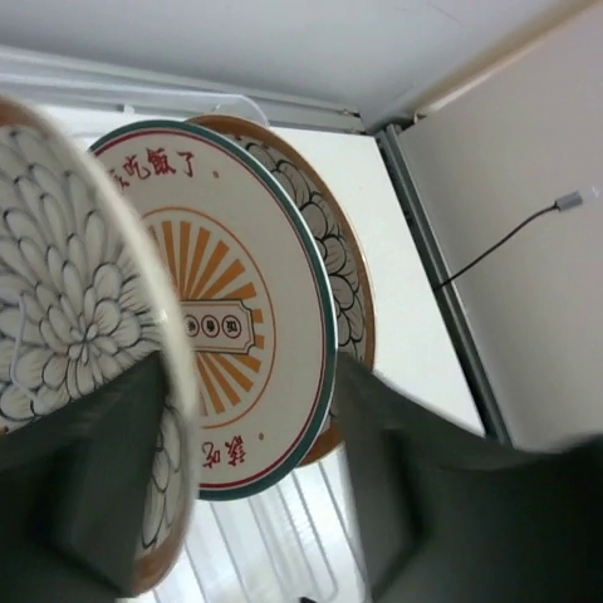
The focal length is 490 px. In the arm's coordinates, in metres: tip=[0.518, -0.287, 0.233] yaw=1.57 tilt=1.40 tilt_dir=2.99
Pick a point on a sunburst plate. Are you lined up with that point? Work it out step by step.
Sunburst plate: at (241, 302)
Spot straight below the gripper: (28, 458)
Offset right in the image ≈ 0.042 m
Offset up in the image ≈ 0.058 m
Image right, in the arm's axes = (cos(yaw), sin(yaw)) = (cos(1.57), sin(1.57)) = (0.001, 1.000)
Image up, in the arm's axes = (-sin(yaw), cos(yaw)) = (-1.000, 0.001)
Move = offset right · image right + offset up · image up = 0.042 · (0.001, 1.000) + 0.058 · (-1.000, 0.001) = (-0.058, 0.042) m
New position = tip + move = (0.518, -0.287) + (-0.058, 0.042) = (0.460, -0.245) m
Length of the move = √((-0.058)² + 0.042²) = 0.072 m
Lined up (within 0.02 m)? 0.072 ≥ 0.02, so no
